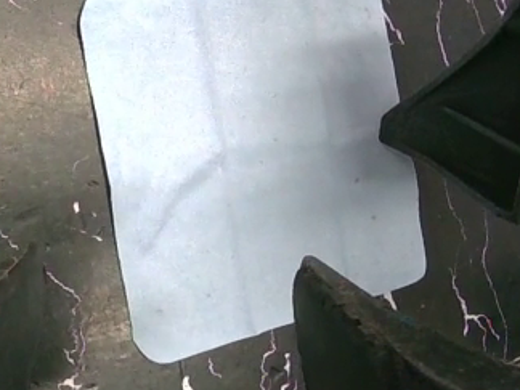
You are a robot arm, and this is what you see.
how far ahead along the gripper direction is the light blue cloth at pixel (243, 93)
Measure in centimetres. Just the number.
10.4

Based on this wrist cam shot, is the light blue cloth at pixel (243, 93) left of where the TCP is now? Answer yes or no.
No

